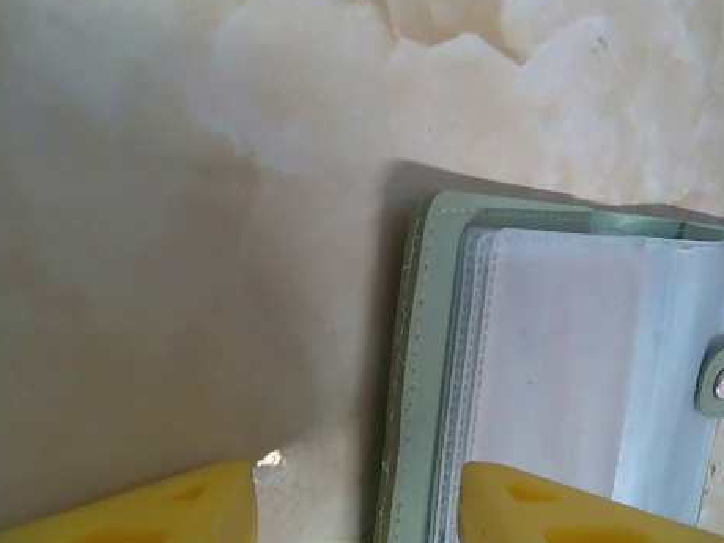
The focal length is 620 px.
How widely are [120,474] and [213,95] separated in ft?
0.171

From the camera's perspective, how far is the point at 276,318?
9.4cm

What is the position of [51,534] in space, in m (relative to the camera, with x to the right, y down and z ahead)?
(-0.034, 0.029, 0.067)

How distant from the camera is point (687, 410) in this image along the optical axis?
0.596ft

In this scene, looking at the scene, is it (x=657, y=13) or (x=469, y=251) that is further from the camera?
(x=657, y=13)

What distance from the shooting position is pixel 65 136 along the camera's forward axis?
0.071 m

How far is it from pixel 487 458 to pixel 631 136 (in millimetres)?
90

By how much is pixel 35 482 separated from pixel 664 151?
0.539 ft

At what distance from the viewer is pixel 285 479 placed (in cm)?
10.0

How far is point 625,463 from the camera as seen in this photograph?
161 mm

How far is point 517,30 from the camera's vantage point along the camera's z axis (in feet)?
0.395

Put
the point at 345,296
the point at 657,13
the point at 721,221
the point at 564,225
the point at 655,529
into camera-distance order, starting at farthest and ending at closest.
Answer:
the point at 721,221
the point at 657,13
the point at 564,225
the point at 345,296
the point at 655,529

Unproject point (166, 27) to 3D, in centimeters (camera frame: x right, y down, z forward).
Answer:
(-2.5, -3.1, 7.7)

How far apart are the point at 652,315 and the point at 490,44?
0.084 m

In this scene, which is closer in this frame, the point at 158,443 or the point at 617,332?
the point at 158,443

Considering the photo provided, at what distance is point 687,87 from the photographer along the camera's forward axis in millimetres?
171

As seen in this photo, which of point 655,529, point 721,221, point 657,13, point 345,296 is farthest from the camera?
point 721,221

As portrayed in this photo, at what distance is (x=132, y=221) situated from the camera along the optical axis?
7.8 centimetres

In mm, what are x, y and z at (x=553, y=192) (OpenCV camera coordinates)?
(42, -17, 136)

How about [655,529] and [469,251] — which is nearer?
[655,529]

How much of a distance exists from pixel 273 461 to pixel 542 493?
0.136 feet

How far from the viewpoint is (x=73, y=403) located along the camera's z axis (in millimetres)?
76
